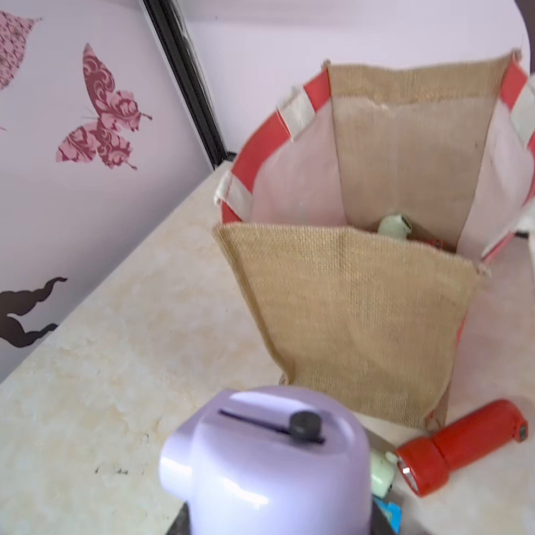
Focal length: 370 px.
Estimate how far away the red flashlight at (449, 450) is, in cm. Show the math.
True size: about 12.6 cm
Opposite edges: (403, 477), (519, 410)
Size in pixels = sqrt((519 - 403)^2 + (477 - 410)^2) = 134 px
Depth = focal length * true size / size in pixels = 370 * 12.6 / 134 = 34.8 cm
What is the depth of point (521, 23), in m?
0.389
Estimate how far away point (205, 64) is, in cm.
68.1
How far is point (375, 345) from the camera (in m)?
0.306
